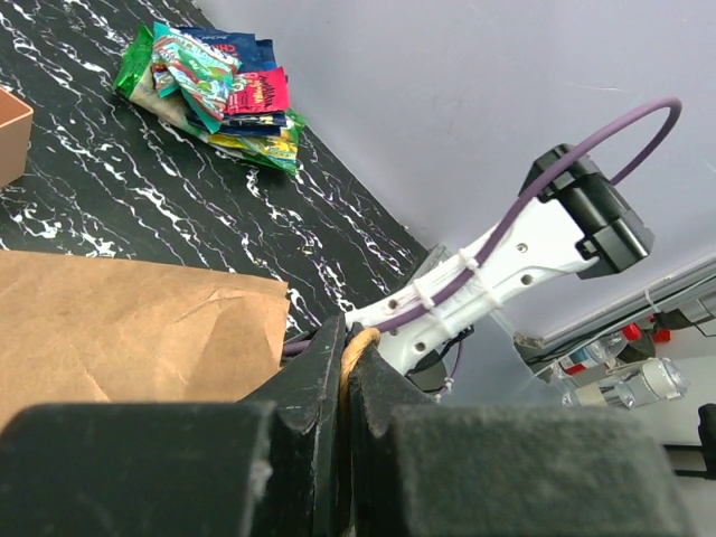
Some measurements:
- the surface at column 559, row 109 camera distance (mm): 684
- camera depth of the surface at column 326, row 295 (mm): 631
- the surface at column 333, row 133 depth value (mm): 873
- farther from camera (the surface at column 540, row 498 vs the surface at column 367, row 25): surface at column 367, row 25
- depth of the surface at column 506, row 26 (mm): 667
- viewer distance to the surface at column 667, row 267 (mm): 717
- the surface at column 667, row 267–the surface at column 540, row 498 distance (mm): 859
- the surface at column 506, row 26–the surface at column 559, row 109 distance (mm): 152
